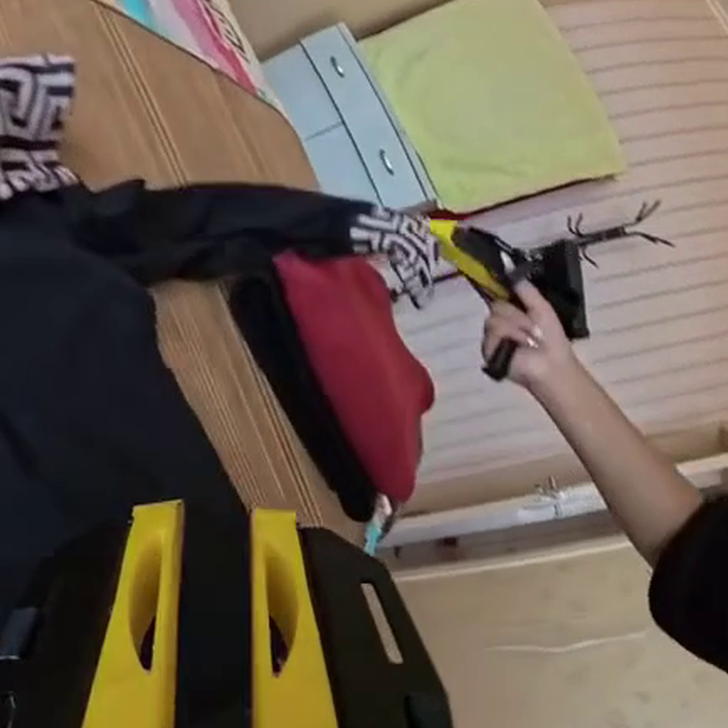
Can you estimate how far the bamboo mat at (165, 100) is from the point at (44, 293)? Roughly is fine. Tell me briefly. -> The distance separating the point at (44, 293) and the bamboo mat at (165, 100) is roughly 41 cm.
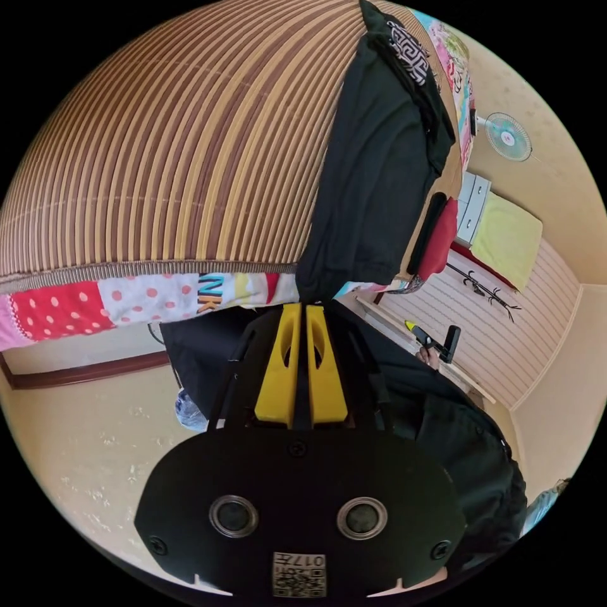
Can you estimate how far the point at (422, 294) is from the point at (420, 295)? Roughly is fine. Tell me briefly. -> The distance separating the point at (420, 295) and the point at (422, 294) is roughly 3 cm.
